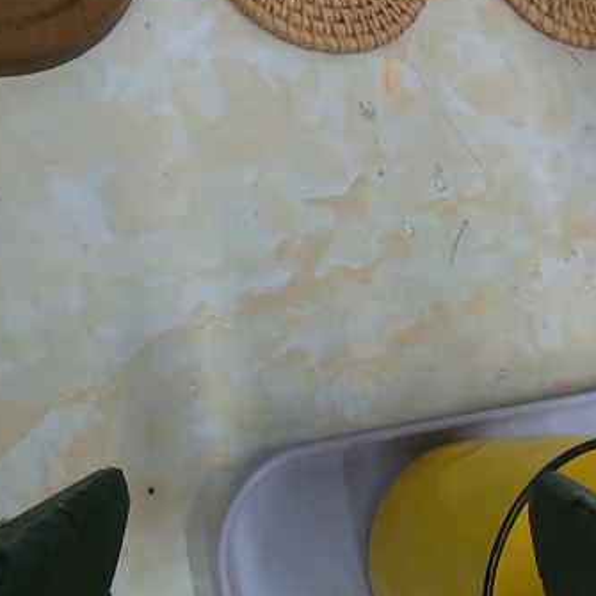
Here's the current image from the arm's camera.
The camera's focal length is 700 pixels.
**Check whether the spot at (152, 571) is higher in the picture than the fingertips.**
No.

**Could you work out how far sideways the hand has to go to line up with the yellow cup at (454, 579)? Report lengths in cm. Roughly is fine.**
Just about 3cm right.

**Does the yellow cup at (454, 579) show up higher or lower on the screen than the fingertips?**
The yellow cup at (454, 579) is lower in the 2D image.

